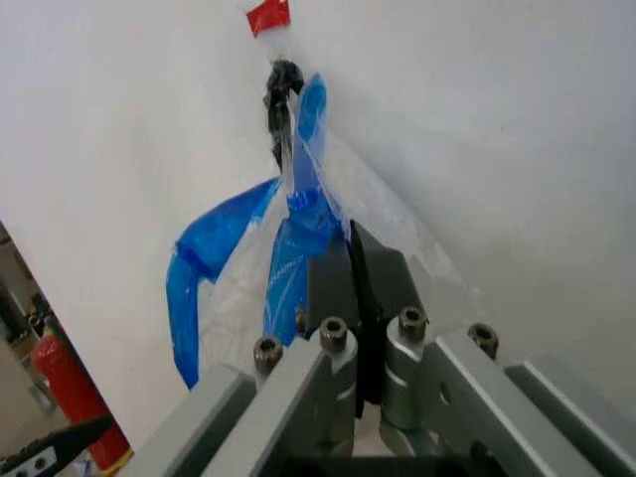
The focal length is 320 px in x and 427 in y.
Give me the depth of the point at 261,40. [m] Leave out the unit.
0.43
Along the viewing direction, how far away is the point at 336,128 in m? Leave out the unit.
0.44
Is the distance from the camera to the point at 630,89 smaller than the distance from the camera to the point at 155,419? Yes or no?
yes
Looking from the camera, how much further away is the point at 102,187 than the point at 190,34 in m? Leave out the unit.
0.15
